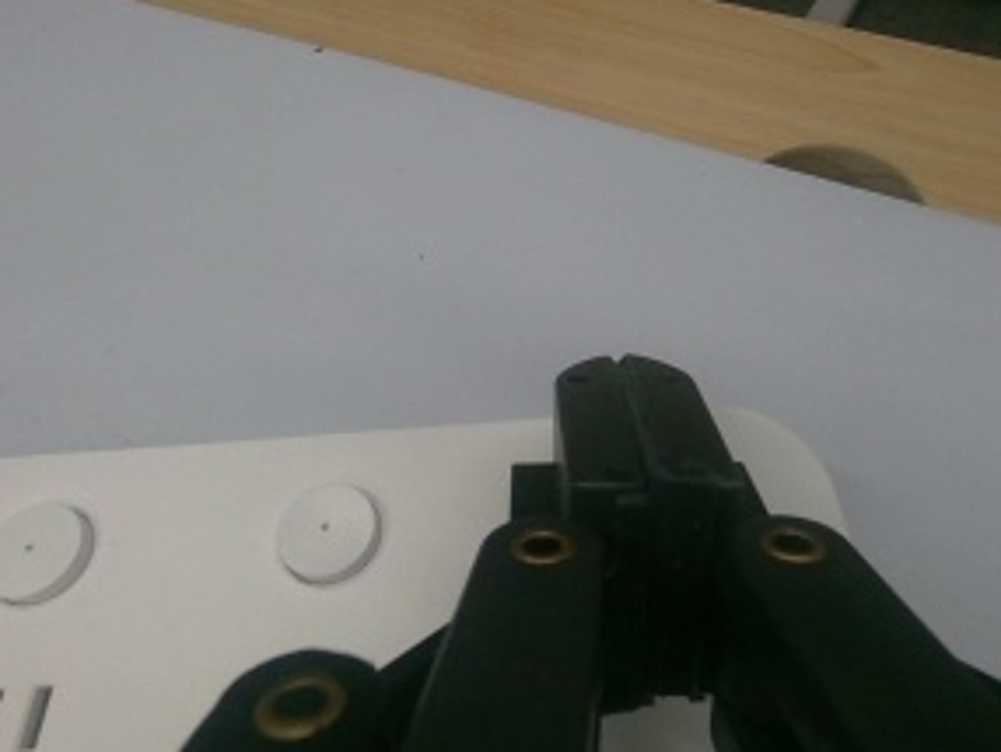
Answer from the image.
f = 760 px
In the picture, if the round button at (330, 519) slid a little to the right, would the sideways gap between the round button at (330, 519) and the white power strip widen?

yes

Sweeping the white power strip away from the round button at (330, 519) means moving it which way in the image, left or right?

left

